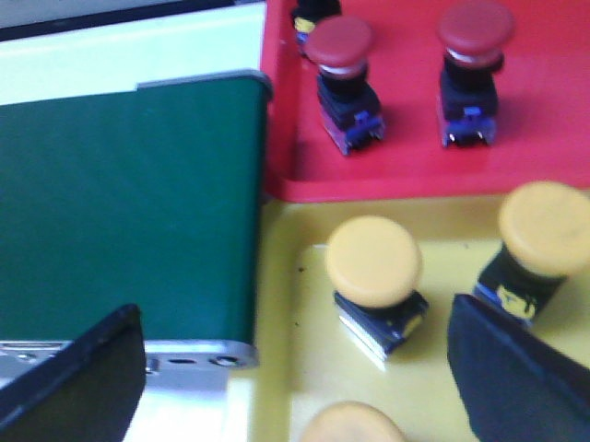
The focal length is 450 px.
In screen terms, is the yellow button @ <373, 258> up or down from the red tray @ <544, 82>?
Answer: down
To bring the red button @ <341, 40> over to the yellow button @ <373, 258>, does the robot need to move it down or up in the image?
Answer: down
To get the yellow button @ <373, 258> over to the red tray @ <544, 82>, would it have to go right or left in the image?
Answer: right
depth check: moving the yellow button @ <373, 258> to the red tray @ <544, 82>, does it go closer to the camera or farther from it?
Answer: farther
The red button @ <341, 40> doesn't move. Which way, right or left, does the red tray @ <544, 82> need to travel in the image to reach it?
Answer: left
